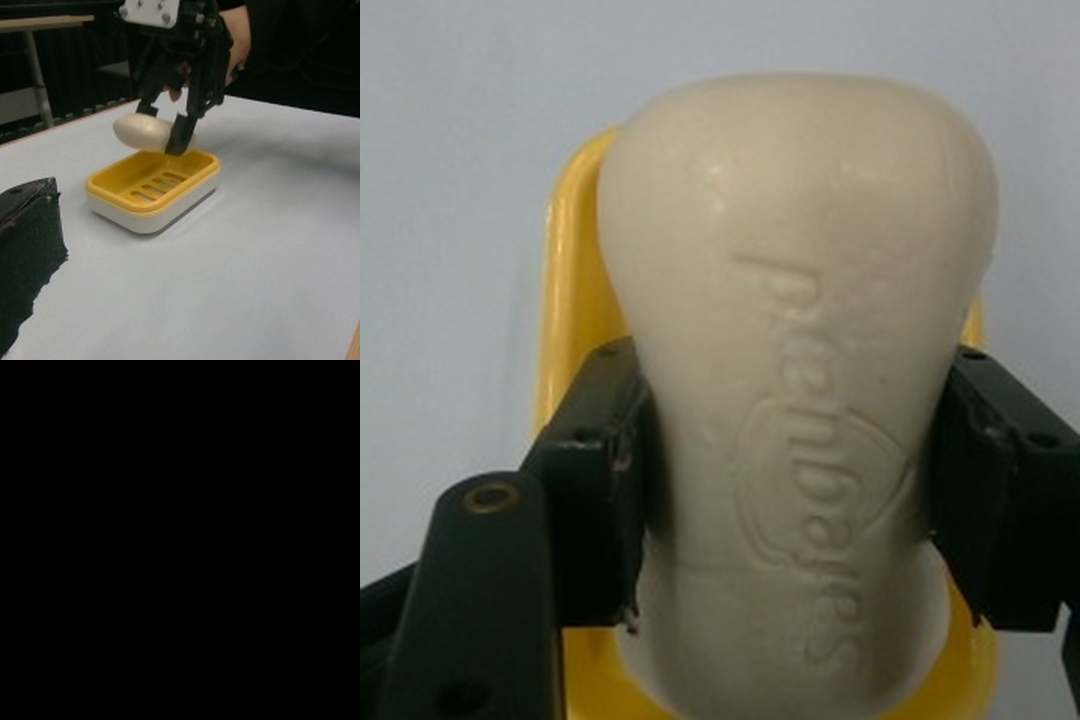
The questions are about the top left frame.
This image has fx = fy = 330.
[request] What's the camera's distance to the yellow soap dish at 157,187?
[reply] 35.9 centimeters
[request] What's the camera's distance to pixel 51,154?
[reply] 47.2 centimeters
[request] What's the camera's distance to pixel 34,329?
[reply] 22.2 centimeters
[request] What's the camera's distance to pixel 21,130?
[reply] 224.5 centimeters
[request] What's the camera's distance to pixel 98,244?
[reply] 29.7 centimeters
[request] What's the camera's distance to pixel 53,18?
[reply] 149.0 centimeters
